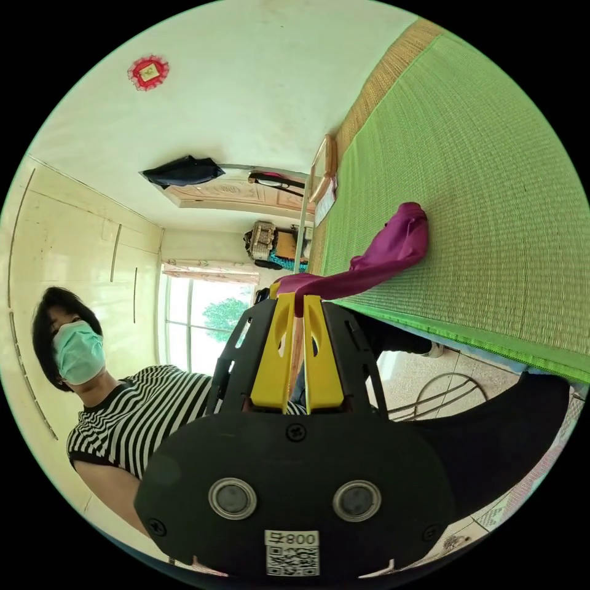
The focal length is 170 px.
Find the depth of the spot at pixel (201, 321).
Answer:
2956 millimetres
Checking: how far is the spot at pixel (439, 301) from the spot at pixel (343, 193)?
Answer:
587 millimetres
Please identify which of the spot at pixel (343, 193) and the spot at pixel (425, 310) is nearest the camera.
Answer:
The spot at pixel (425, 310)
